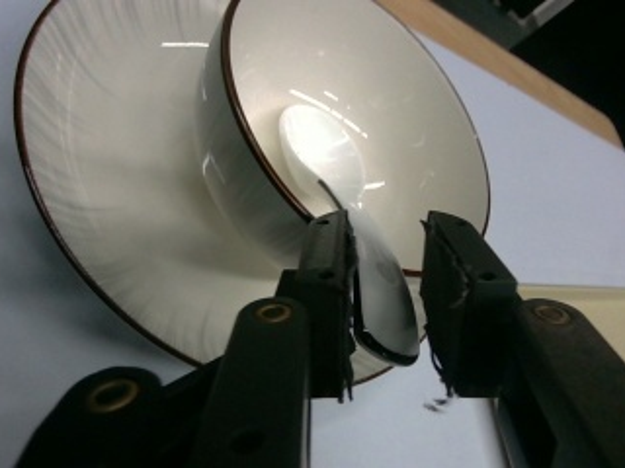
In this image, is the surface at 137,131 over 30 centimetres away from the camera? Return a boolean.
False
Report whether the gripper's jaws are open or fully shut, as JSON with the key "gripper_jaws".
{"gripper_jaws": "open"}
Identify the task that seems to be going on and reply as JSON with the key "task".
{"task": "moving a spoon into or out of a bowl"}
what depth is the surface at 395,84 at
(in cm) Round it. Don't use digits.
Eighteen centimetres.
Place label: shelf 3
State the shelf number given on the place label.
The place label gives shelf 3.
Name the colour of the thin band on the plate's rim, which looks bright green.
It's dark brown, not green.
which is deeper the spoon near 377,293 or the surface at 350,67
The surface at 350,67.
